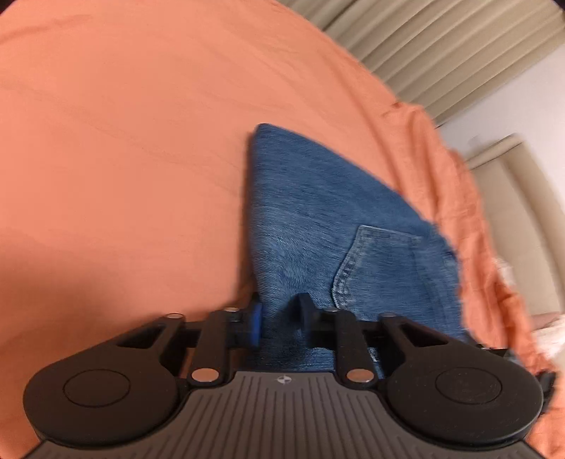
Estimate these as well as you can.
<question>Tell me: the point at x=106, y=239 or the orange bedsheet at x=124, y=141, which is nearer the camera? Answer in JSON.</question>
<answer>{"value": "point at x=106, y=239"}</answer>
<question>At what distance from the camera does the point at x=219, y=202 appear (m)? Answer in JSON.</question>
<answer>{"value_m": 0.162}</answer>
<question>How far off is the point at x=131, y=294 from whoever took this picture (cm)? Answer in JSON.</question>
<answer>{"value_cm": 10.7}</answer>
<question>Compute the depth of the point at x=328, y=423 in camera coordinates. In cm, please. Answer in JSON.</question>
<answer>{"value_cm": 4.6}</answer>
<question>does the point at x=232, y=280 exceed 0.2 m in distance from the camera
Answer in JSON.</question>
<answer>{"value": false}</answer>
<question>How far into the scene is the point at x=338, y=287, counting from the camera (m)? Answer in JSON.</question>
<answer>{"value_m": 0.165}</answer>
